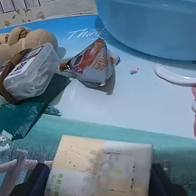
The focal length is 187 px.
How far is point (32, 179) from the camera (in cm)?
9.3
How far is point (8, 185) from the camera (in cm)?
13.0
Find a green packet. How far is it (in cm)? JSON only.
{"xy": [19, 120], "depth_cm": 16.1}
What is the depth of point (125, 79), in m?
0.183
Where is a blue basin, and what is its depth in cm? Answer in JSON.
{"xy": [167, 12], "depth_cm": 12.9}
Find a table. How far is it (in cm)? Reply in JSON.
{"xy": [131, 119], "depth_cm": 15.3}
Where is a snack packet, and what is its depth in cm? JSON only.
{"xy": [94, 62], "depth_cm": 16.5}
